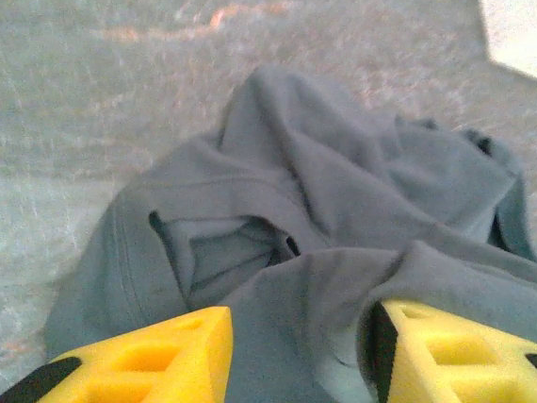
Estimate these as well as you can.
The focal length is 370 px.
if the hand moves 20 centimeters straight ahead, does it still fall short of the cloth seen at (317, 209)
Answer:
No
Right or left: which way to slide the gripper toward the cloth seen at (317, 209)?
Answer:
Right
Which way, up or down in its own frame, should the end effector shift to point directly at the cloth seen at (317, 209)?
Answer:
Down
